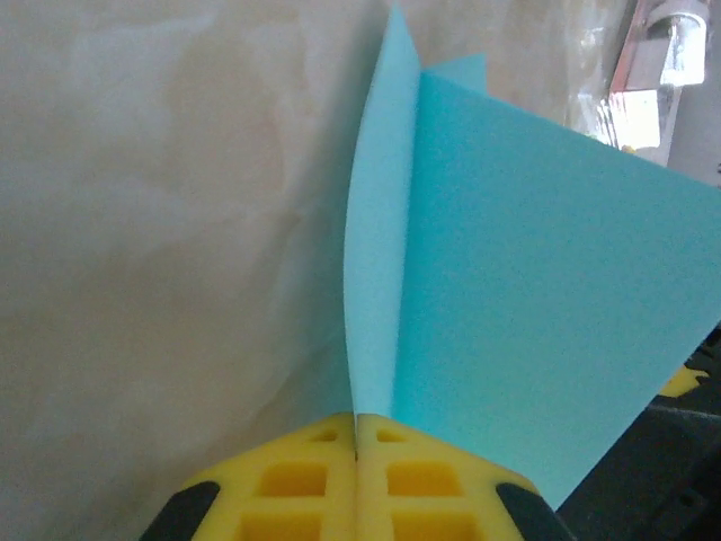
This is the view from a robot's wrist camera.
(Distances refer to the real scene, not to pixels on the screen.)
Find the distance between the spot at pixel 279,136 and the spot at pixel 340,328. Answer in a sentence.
Taking depth into account, the spot at pixel 279,136 and the spot at pixel 340,328 are 4.4 centimeters apart.
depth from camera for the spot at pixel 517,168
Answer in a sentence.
The spot at pixel 517,168 has a depth from the camera of 9.3 centimeters.
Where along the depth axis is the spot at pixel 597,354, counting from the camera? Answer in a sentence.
In this image, the depth of the spot at pixel 597,354 is roughly 9.2 centimeters.
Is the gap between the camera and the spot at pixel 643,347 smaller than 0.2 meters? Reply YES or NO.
YES
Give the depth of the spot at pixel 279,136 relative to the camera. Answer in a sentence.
Seen from the camera, the spot at pixel 279,136 lies at a depth of 7.7 centimeters.
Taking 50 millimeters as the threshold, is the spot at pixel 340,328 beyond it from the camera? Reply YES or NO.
YES
